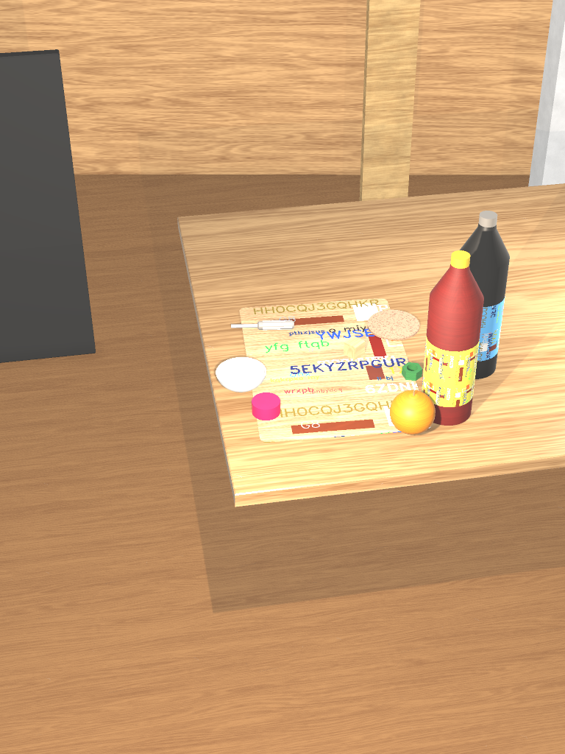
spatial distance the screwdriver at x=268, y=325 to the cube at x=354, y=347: 0.19m
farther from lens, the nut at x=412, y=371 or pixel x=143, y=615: pixel x=143, y=615
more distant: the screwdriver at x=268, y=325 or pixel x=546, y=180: pixel x=546, y=180
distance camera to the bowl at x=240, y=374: 2.11m
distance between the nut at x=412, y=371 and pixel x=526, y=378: 0.21m
